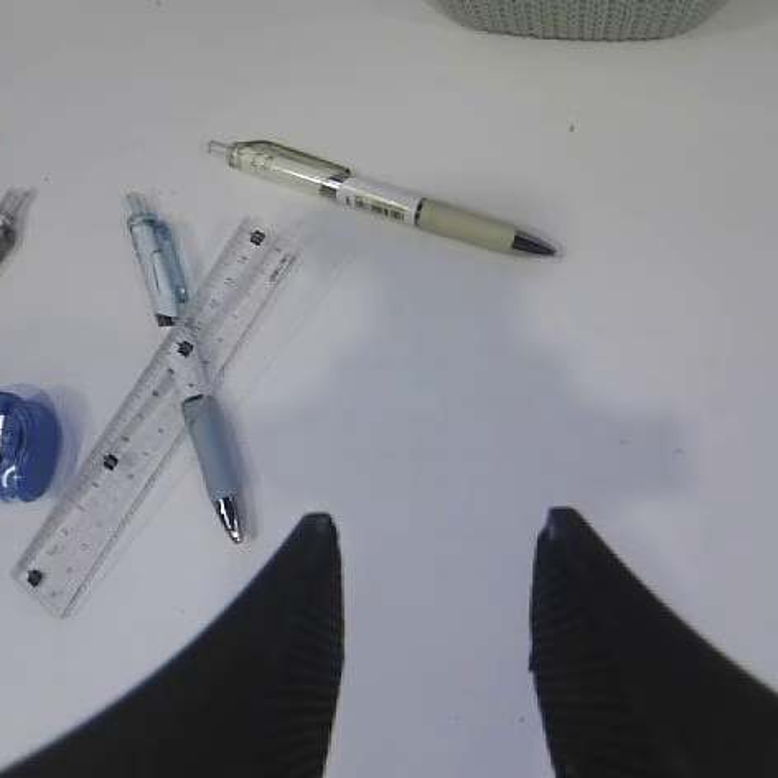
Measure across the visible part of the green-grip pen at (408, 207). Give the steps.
Real size: about 15.0 cm
Opposite edges: (212, 141), (553, 257)
Size in the image = sqrt((553 - 212)^2 + (257 - 141)^2) = 360 px
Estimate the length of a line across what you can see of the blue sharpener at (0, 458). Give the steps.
Real size: about 4.1 cm
Opposite edges: (0, 391), (0, 501)
Size in the image = 501 - 391 = 110 px
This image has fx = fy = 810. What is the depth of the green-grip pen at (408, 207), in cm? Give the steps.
Distance from the camera = focal length * real size / size in the image = 810 * 15.0 / 360 = 33.8 cm
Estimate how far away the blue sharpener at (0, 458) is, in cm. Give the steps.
Distance from the camera = focal length * real size / size in the image = 810 * 4.1 / 110 = 30.2 cm
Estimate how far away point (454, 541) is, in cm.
28.2
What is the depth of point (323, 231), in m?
0.32
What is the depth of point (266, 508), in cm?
29.4
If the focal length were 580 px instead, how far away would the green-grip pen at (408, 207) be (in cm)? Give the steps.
Distance from the camera = focal length * real size / size in the image = 580 * 15.0 / 360 = 24.2 cm
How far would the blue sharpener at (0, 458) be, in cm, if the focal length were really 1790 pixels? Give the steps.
Distance from the camera = focal length * real size / size in the image = 1790 * 4.1 / 110 = 66.7 cm
